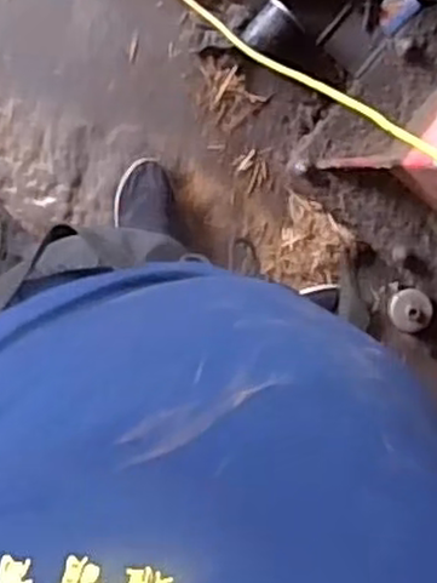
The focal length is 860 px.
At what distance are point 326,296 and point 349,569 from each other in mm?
1250

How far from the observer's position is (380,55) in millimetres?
1464

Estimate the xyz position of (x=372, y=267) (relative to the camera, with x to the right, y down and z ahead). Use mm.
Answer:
(275, -45, 1538)

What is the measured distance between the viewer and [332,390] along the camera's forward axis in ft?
1.362

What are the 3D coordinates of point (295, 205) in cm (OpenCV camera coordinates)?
(13.8, -15.5, 152.1)

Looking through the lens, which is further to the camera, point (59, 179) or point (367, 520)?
point (59, 179)

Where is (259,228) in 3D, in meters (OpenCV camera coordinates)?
(0.074, -0.115, 1.536)

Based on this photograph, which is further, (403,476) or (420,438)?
(420,438)

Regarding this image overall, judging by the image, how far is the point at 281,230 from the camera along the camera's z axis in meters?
1.531

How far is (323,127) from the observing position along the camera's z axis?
1.486 m

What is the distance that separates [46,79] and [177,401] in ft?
4.093

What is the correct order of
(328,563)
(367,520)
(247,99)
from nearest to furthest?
(328,563)
(367,520)
(247,99)

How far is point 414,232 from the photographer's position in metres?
1.511

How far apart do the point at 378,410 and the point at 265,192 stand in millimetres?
1121

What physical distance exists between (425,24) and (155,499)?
132.6 centimetres

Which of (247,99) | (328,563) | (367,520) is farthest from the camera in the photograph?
(247,99)

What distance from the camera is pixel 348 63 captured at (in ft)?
4.835

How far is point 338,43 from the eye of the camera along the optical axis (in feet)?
4.824

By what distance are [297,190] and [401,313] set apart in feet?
0.939

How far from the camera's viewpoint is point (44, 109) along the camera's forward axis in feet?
4.952

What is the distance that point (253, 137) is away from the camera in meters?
1.508

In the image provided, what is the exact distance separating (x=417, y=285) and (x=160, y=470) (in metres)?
1.303

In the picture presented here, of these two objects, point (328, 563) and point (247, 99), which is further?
point (247, 99)
